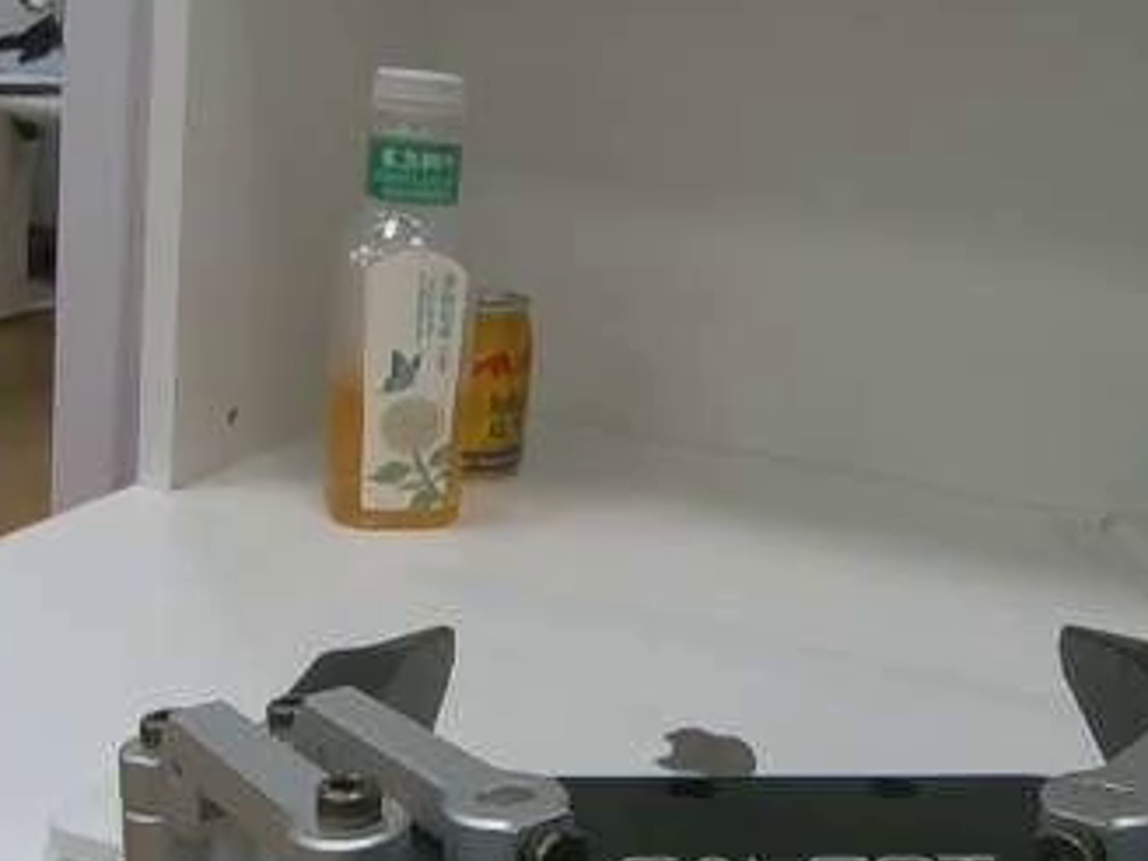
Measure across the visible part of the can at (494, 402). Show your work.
Physical span ≈ 9.3 cm
Edge pixels: (487, 472), (507, 291)
Span in the image = sqrt((507 - 487)^2 + (472 - 291)^2) = 182 px
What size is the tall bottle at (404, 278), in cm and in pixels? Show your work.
Physical span ≈ 20.1 cm
Edge pixels: (387, 525), (419, 71)
Span in the image = sqrt((419 - 387)^2 + (525 - 71)^2) = 455 px
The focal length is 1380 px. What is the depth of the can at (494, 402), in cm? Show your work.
Depth = focal length * physical span / span in the image = 1380 * 9.3 / 182 = 70.5 cm
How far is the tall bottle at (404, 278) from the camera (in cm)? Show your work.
Depth = focal length * physical span / span in the image = 1380 * 20.1 / 455 = 61.0 cm
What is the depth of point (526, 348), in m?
0.71
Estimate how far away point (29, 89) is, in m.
3.24
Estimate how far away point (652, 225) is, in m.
0.80
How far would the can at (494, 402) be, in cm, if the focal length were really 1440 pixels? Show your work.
Depth = focal length * physical span / span in the image = 1440 * 9.3 / 182 = 73.6 cm
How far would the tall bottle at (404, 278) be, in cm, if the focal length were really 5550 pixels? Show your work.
Depth = focal length * physical span / span in the image = 5550 * 20.1 / 455 = 245.2 cm
